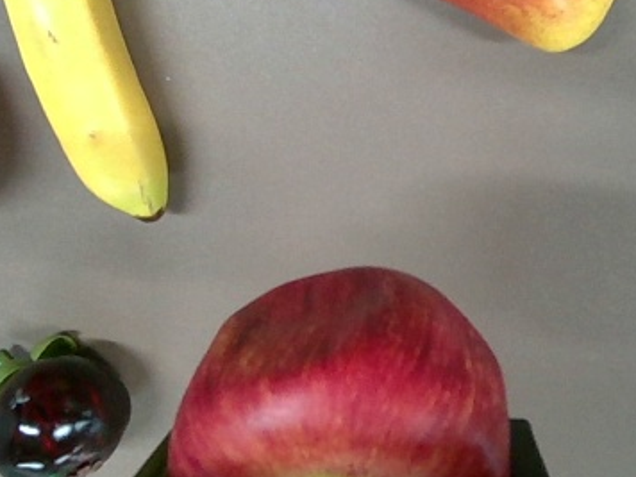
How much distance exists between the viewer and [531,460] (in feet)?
0.441

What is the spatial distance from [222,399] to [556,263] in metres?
0.215

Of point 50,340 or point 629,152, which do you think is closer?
point 629,152

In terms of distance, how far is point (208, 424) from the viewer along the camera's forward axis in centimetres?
12.4

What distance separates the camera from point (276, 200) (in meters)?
0.309

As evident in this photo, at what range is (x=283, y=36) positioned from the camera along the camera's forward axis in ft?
0.927

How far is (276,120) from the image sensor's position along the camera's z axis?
0.971 ft

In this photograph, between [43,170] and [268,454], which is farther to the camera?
[43,170]

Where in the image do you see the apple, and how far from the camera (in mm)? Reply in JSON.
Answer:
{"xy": [340, 451], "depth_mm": 116}

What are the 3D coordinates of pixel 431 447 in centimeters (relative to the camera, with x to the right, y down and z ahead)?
(1.9, 3.5, 11.7)

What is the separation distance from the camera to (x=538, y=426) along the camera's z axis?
331mm

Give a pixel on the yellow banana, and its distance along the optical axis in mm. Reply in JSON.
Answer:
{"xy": [68, 6], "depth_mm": 256}

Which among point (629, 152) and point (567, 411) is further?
point (567, 411)

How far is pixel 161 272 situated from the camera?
0.332m

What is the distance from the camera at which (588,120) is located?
0.274 m

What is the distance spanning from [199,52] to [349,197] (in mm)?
87

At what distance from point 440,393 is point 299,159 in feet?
0.636

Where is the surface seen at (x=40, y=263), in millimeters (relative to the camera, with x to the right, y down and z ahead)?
(-129, 11, 340)

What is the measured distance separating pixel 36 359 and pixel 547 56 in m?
0.265
